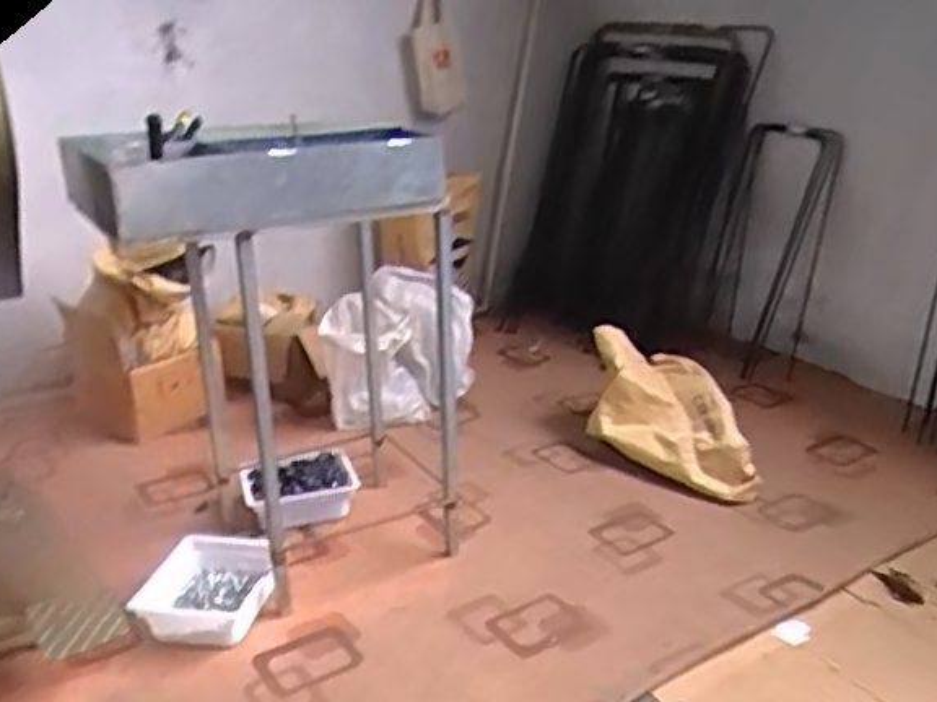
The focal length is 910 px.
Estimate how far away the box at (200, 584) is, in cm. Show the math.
Edge pixels: (131, 597), (270, 596)
Real span ≈ 27.5 cm
Span in pixels = √((270 - 131)² + (597 - 596)²) = 139 px
Depth = focal length × real span / span in pixels = 910 × 27.5 / 139 = 180.0 cm
